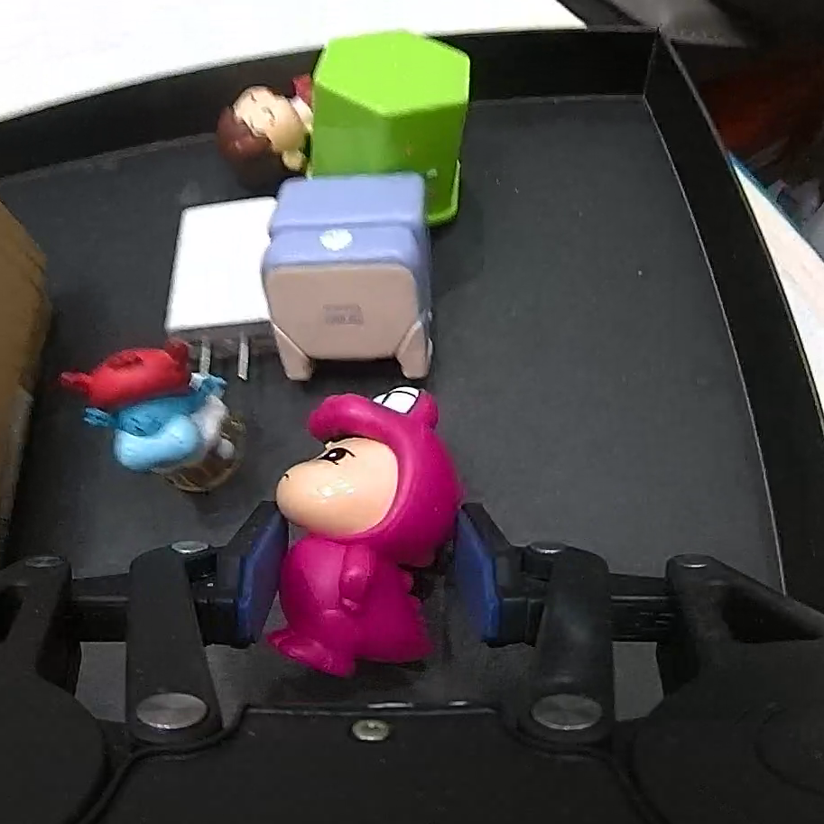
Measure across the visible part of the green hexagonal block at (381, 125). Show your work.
Physical size ≈ 4.4 cm
Opposite edges: (314, 118), (462, 134)
Apparent size = √((462 - 314)² + (134 - 118)²) = 149 px
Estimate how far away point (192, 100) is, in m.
0.244
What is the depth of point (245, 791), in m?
0.047
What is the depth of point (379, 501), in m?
0.122
